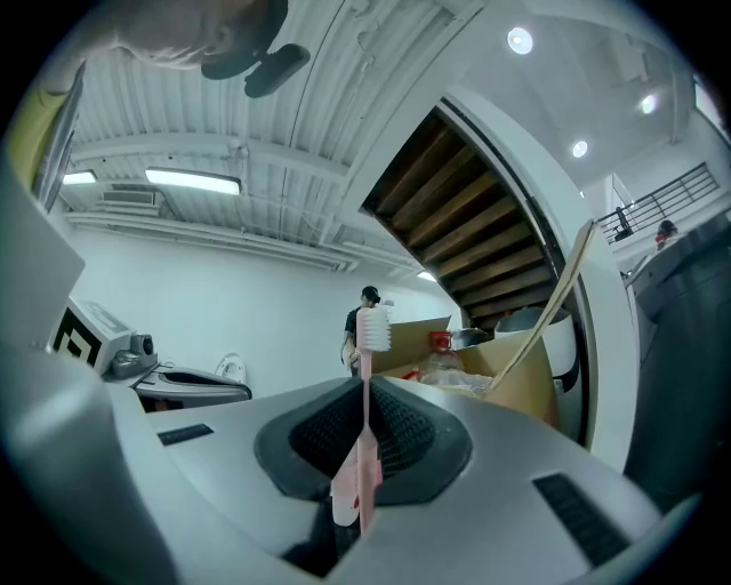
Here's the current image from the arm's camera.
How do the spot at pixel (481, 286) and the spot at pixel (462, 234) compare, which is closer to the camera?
The spot at pixel (462, 234).

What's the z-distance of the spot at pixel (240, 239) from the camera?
2.06m.

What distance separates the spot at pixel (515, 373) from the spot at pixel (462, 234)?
1.69m.

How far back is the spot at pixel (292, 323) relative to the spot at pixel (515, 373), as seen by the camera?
2.19m.

